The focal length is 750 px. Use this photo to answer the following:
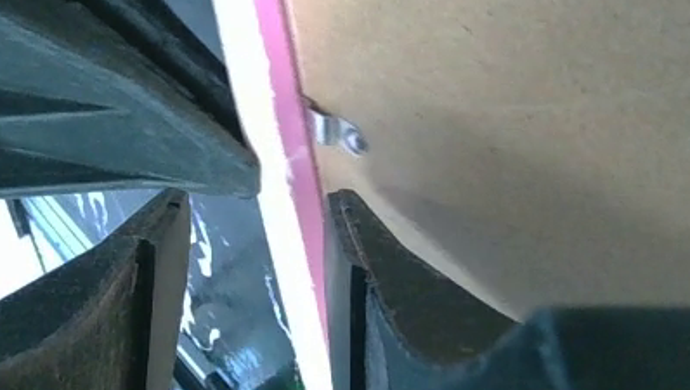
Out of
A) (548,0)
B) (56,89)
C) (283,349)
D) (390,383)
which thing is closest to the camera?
(390,383)

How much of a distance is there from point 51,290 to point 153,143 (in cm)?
8.2

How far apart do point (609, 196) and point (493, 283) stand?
3.5 cm

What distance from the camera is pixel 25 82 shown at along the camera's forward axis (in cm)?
16.1

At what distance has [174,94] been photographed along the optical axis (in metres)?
0.162

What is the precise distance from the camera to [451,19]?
4.93 inches

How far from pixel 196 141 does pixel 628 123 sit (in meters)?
0.092

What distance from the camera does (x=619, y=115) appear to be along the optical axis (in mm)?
113

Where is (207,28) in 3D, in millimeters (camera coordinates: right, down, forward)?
(-40, -48, 210)

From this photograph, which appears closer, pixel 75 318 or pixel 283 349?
pixel 75 318

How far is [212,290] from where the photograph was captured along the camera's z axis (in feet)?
1.007

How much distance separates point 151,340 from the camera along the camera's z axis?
0.115m

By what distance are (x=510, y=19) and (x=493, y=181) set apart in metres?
0.032

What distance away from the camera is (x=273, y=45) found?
15.7cm

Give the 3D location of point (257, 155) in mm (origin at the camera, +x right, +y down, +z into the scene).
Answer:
(-21, -10, 175)

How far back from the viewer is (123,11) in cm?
16.3

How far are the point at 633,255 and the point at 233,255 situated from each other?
0.557 ft

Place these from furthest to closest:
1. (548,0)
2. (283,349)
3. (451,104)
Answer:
(283,349) > (451,104) > (548,0)

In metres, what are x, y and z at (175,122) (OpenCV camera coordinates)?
(-0.037, -0.016, 0.163)

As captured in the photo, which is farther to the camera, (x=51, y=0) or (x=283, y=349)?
(x=283, y=349)

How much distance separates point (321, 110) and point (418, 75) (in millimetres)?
34

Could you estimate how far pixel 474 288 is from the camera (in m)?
0.156

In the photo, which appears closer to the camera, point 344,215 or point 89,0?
point 344,215
